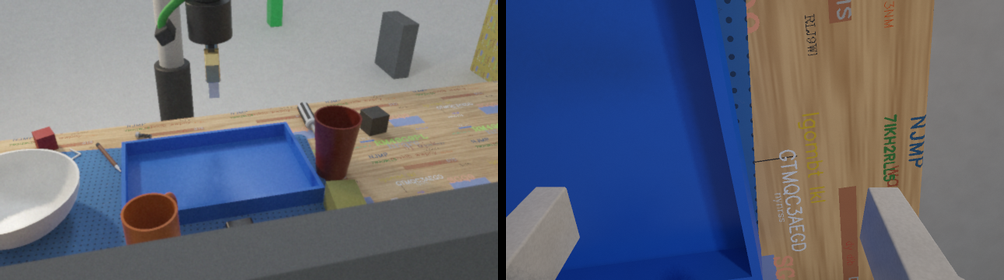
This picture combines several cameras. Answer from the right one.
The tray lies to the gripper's left.
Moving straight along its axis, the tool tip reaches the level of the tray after 12.0 centimetres.
